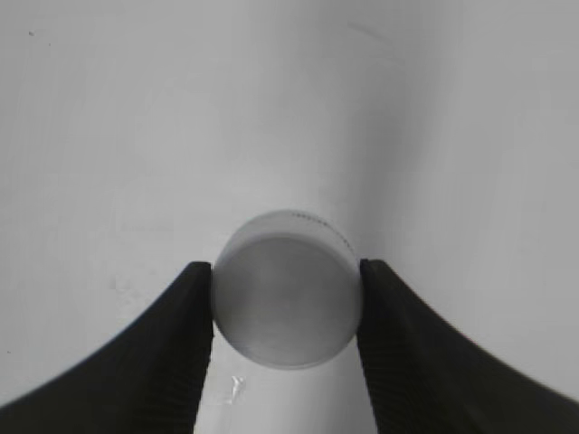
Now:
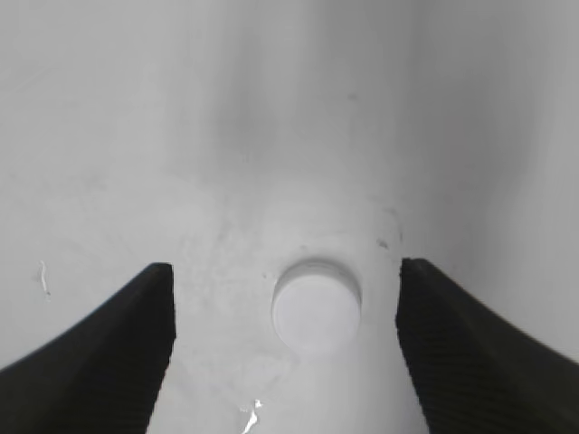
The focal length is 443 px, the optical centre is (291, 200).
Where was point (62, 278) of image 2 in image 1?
[150, 294]
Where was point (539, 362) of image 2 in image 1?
on the gripper
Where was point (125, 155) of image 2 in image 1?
[209, 222]
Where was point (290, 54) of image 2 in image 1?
[316, 180]
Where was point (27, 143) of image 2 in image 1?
[149, 208]
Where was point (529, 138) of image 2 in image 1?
[439, 242]
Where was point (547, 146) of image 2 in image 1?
[448, 247]
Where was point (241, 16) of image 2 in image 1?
[292, 157]
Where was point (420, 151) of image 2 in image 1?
[380, 241]
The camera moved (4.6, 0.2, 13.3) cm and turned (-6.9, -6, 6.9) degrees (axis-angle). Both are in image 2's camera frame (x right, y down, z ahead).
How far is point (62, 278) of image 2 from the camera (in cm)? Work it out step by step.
In image 1: (150, 294)
Lens distortion: small
Corrected for the turn = (150, 294) rotated by (6.9, 6, -6.9) degrees = (210, 250)
Disparity in x = 210 − 62 = 148 px
Pixels from centre = 210 − 291 = -81 px
Depth = (focal length × move right − pixels from centre × move ahead) ÷ disparity = (443 × 4.6 − (-81) × 13.3) ÷ 148 = (2037.8 − (-1077.3)) ÷ 148 = 3115.1 ÷ 148 = 21.0 cm
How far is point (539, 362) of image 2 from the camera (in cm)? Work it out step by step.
In image 1: it moves with the camera, so can't triangulate
Depth by eye ≈ 7.3 cm
